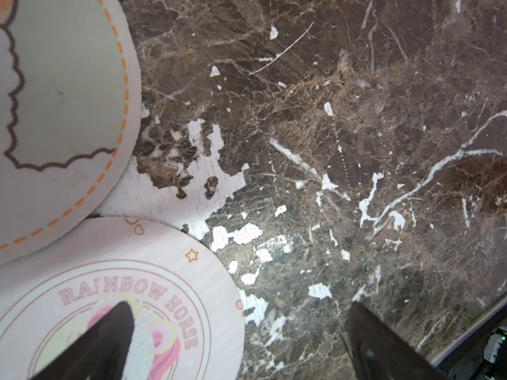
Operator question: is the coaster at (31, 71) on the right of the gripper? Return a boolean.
False
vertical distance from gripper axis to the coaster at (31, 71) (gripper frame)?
A correction of 0.084 meters up.
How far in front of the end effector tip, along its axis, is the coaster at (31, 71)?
0.064 meters ahead.
